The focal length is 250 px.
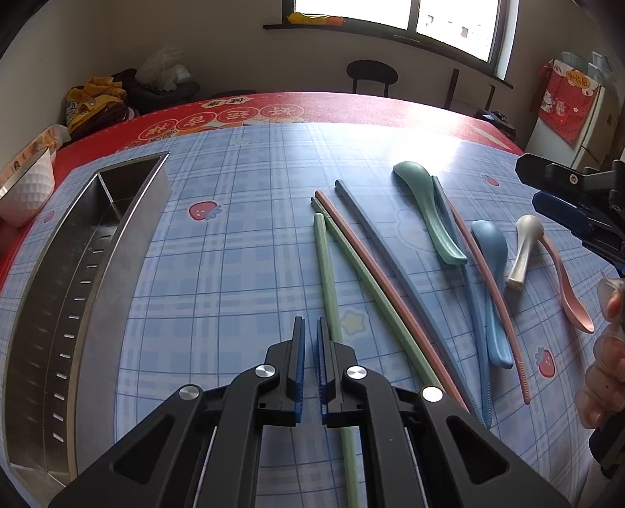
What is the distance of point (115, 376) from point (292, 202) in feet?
0.587

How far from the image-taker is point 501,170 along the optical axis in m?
0.295

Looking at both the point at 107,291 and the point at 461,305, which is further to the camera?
the point at 461,305

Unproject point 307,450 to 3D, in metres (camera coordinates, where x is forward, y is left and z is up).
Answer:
(0.088, 0.002, -0.091)

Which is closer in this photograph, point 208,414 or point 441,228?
point 208,414

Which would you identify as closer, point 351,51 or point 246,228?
point 246,228

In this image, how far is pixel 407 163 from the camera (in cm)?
22.1

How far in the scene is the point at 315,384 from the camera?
11.1cm

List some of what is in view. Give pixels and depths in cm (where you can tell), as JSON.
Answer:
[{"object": "table", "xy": [270, 162], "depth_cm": 23.7}, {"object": "long metal box", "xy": [90, 275]}, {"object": "chopsticks", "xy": [362, 275], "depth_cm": 15.2}, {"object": "bowl", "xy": [26, 190]}, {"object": "spoons", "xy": [427, 210], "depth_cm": 19.3}]

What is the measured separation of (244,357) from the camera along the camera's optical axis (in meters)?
0.117

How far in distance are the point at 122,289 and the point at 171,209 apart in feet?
0.302

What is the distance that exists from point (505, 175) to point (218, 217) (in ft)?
1.326

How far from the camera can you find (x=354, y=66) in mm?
888

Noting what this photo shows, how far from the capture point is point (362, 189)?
0.704 feet

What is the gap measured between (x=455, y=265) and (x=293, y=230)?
0.125 meters

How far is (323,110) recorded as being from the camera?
0.359 metres

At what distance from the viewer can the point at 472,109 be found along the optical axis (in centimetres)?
111.7

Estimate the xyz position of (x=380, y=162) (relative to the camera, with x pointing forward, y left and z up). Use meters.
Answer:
(0.251, -0.074, 0.100)
